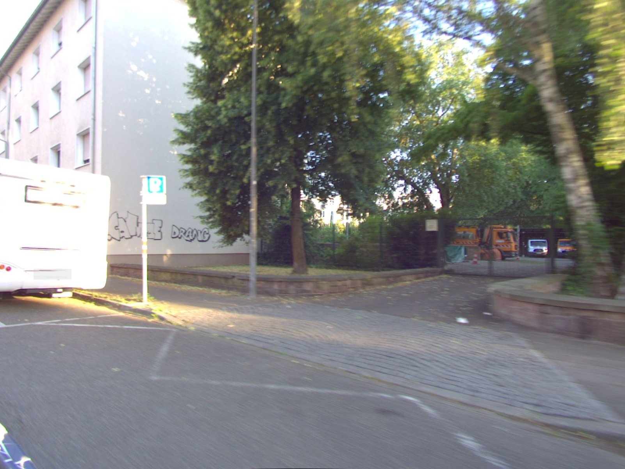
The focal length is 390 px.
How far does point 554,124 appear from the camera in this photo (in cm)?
681

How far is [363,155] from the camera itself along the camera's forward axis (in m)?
13.3

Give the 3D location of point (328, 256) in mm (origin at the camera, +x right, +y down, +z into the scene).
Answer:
(860, 1149, 20690)

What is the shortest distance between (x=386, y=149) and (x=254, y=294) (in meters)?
5.83

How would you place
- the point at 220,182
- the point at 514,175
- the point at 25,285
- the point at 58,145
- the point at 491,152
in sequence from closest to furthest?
1. the point at 25,285
2. the point at 220,182
3. the point at 58,145
4. the point at 491,152
5. the point at 514,175

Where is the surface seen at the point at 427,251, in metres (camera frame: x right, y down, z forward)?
(4.62, 0.68, 15.83)

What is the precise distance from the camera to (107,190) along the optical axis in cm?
960

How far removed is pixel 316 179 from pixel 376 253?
5146 mm

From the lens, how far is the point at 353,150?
11.8 m

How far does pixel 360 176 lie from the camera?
12962mm

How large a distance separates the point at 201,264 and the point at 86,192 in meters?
10.3

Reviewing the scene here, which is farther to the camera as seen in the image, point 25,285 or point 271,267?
point 271,267

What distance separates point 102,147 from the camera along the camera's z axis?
1571 centimetres

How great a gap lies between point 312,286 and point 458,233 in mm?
9071

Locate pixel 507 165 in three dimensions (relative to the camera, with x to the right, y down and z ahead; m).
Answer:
(13.63, -4.66, 27.72)

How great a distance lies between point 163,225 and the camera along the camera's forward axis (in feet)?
58.2

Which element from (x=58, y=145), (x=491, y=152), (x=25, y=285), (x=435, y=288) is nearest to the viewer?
(x=25, y=285)

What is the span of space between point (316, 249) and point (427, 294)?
11008mm

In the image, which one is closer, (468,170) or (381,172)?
(381,172)

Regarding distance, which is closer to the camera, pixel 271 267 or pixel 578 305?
pixel 578 305

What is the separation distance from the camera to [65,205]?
29.0 ft

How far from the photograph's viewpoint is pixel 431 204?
30.4 meters

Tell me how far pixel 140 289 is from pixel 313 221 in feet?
33.8
